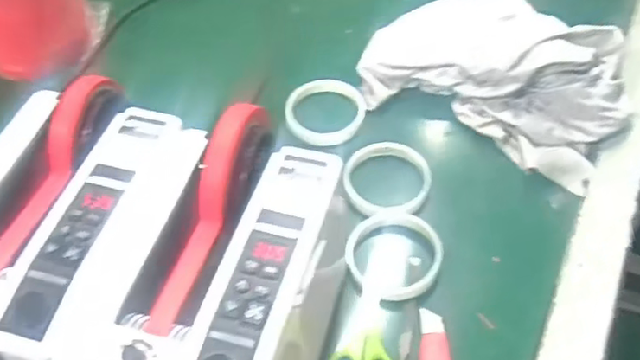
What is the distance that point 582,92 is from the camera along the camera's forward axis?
0.611m

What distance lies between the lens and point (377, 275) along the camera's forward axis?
558mm

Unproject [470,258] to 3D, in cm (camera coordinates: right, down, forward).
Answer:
(13.8, 7.2, 57.9)

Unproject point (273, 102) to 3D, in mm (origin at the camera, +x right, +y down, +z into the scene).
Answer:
(-51, -85, 693)

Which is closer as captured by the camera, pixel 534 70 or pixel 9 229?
pixel 9 229

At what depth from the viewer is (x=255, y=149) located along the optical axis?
466 mm

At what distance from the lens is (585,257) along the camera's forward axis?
1.848 feet

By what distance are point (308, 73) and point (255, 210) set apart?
0.318m

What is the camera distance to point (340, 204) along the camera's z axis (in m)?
0.608

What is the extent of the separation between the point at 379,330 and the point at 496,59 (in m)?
0.313

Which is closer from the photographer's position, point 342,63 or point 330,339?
point 330,339

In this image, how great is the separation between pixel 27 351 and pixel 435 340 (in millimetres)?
311

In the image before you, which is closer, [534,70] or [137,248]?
[137,248]

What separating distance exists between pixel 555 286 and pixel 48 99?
46.7cm

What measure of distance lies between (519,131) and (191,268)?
1.210 ft

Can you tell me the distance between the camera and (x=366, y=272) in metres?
0.561

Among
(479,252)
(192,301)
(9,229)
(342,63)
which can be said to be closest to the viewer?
(192,301)

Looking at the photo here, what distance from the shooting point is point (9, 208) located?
18.54 inches

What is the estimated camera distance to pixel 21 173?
1.587ft

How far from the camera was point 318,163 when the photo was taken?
470 mm

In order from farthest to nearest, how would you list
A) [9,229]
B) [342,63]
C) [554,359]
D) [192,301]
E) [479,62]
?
[342,63] → [479,62] → [554,359] → [9,229] → [192,301]

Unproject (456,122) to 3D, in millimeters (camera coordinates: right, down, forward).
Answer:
(146, -62, 675)

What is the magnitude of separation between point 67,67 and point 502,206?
1.694ft
